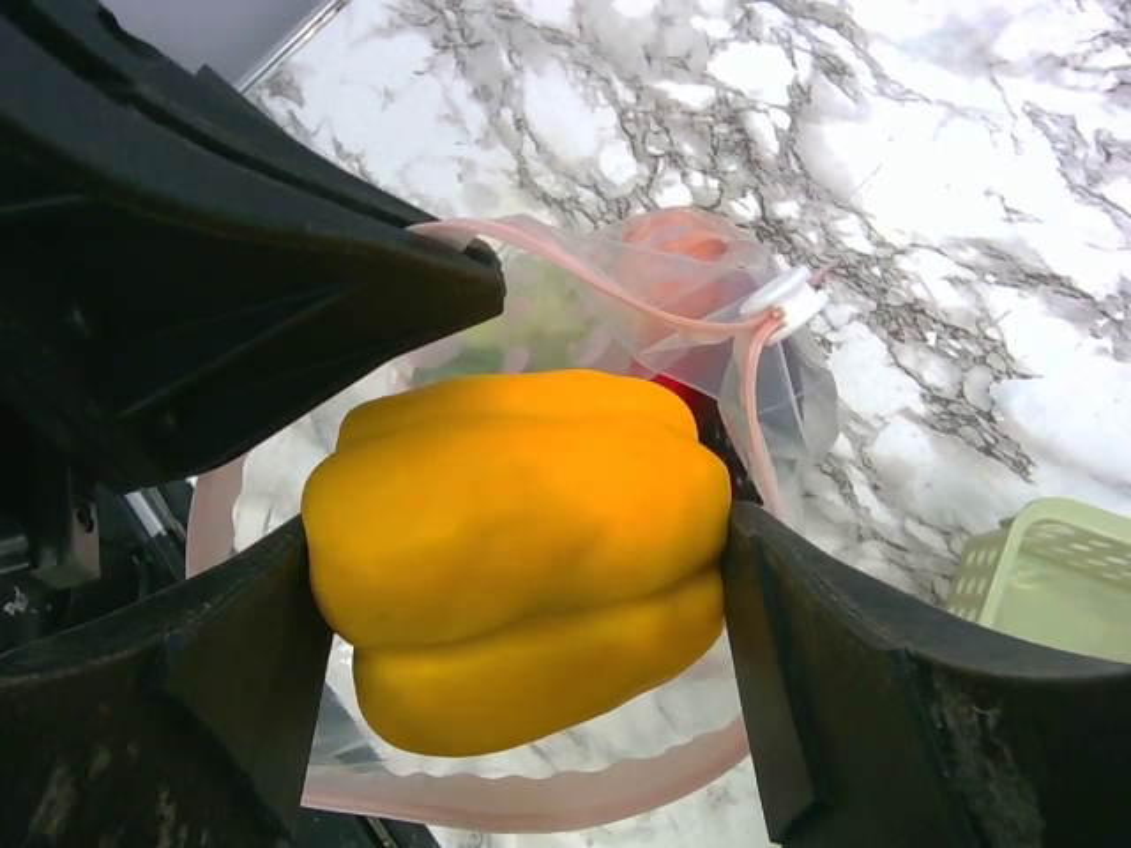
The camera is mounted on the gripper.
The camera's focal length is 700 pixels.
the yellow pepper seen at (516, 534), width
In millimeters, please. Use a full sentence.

Side to side, the width of the yellow pepper seen at (516, 534) is about 75 mm.

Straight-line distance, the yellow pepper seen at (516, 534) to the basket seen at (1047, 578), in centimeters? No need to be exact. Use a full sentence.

Measured point to point, the yellow pepper seen at (516, 534) and the basket seen at (1047, 578) are 35 cm apart.

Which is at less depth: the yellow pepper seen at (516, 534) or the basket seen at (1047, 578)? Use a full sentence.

Of the yellow pepper seen at (516, 534) and the basket seen at (1047, 578), the lower depth value goes to the yellow pepper.

